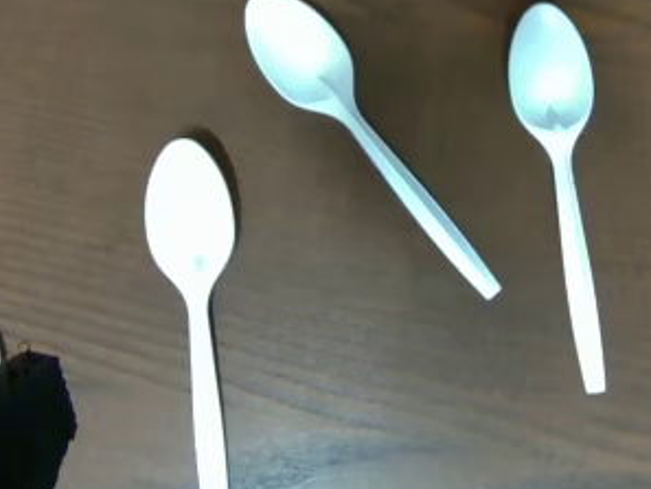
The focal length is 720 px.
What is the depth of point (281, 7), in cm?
32.2
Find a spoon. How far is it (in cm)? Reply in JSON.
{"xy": [301, 51], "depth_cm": 32.1}
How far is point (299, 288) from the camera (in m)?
0.309
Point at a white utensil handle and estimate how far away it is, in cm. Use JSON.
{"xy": [432, 218], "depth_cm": 31.2}
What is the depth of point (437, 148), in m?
0.322
